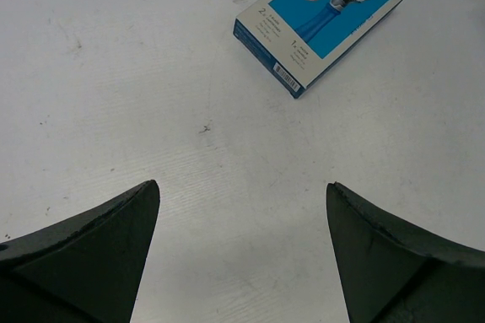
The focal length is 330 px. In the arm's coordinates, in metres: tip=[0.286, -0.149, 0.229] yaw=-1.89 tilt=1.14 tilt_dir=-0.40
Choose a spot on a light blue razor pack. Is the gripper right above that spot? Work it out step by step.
Light blue razor pack: pixel (299, 29)
Where the gripper would land: (217, 213)
Error right in the picture ≈ 0.081 m
Error up in the picture ≈ 0.204 m
Picture right, in the arm's axes = (cos(yaw), sin(yaw)) = (cos(-1.89), sin(-1.89)) = (-0.314, -0.949)
Picture up, in the arm's axes = (-sin(yaw), cos(yaw)) = (0.949, -0.314)
Move = error right * picture right + error up * picture up = 0.081 * (-0.314, -0.949) + 0.204 * (0.949, -0.314) = (0.168, -0.141) m
Target = tip + move = (0.286, -0.149) + (0.168, -0.141) = (0.454, -0.290) m
Length of the move = sqrt(0.168^2 + (-0.141)^2) = 0.219 m
Lined up (within 0.02 m)? 0.219 >= 0.02, so no
